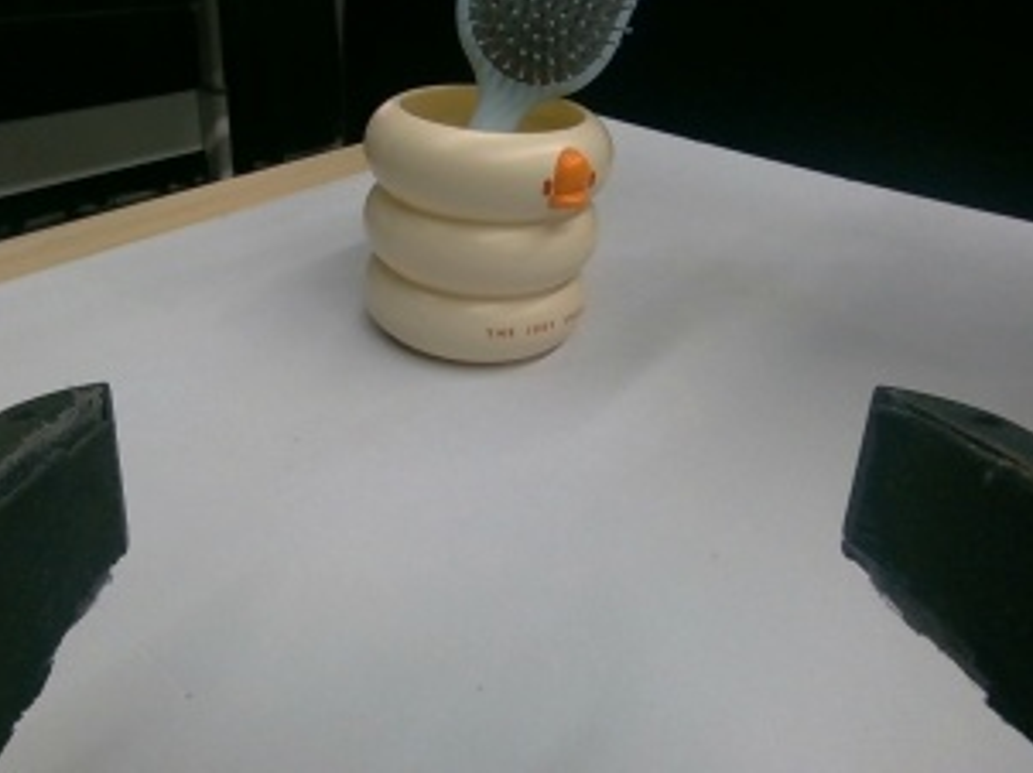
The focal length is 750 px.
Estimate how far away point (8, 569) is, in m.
0.06
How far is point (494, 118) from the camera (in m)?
0.33
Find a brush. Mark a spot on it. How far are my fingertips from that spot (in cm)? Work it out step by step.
Where the fingertips would meet: pixel (480, 411), depth ≈ 11.4 cm
Brush: pixel (545, 1), depth ≈ 31.1 cm
Ahead = object depth - fingertip depth = 31.1 - 11.4 = 19.7 cm
Right of the fingertips ≈ 4.4 cm
Down from the fingertips ≈ -15.9 cm
Distance = √(ahead² + right² + down²) = √(19.7² + 4.4² + (-15.9)²) = 25.7 cm
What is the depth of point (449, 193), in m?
0.28
